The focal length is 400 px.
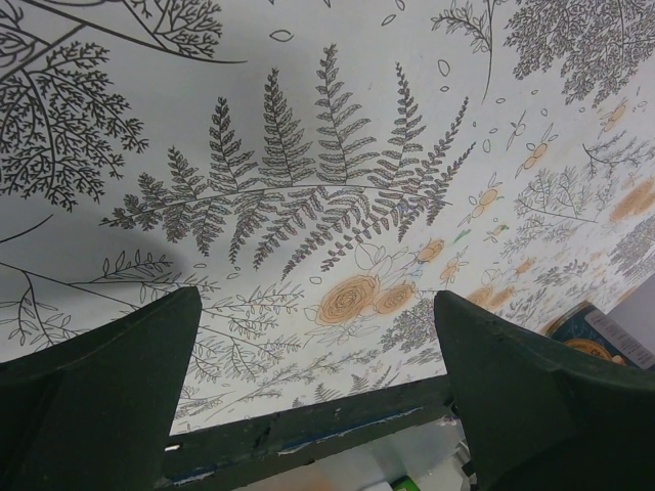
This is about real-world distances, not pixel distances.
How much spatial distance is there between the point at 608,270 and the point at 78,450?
0.553 meters

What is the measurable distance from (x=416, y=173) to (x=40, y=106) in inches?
5.52

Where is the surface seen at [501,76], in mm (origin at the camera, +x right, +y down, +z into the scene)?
(76, -72, 165)

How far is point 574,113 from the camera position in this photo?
0.210 meters

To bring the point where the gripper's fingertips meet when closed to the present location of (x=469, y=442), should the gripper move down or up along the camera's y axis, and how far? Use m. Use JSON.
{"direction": "down", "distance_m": 0.038}

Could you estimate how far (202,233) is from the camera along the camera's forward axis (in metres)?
0.147

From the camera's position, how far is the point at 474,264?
0.909ft

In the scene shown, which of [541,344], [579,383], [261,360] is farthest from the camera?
[261,360]

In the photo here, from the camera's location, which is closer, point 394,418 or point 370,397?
point 370,397

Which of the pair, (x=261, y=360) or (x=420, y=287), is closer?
(x=261, y=360)

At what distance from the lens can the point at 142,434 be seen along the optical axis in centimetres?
10.2

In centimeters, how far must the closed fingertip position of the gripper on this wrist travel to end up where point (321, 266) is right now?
4.7

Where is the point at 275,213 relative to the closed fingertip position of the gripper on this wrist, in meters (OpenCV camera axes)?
(-0.016, -0.032, 0.008)

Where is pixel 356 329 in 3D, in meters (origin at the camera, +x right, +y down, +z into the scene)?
(0.024, 0.052, 0.258)

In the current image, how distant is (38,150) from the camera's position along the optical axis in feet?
0.338

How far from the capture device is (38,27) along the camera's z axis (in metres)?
0.087

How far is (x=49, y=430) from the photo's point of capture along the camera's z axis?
0.067 m

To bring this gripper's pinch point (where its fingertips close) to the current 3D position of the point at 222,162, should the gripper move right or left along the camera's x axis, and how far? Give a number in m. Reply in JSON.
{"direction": "left", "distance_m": 0.030}

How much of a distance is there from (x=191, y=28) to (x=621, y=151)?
0.291 meters

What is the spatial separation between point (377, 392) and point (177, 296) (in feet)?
0.913

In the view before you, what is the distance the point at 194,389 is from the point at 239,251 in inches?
3.82

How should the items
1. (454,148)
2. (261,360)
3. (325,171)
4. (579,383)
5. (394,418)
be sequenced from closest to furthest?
1. (579,383)
2. (325,171)
3. (454,148)
4. (261,360)
5. (394,418)

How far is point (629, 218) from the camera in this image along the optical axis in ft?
1.235

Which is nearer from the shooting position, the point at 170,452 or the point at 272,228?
the point at 272,228

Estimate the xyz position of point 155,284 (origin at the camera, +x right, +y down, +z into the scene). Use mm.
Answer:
(-63, 14, 153)

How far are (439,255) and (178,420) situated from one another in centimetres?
18.1

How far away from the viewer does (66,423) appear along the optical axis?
71 mm
